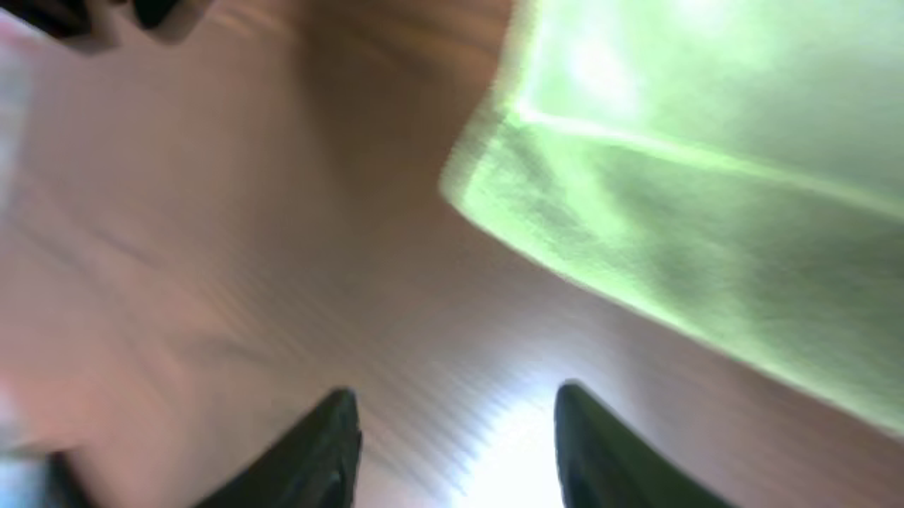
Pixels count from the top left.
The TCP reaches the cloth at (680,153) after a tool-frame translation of 3 inches right, 2 inches up and 3 inches forward.
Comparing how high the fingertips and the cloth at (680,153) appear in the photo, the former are lower.
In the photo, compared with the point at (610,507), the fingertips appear higher.
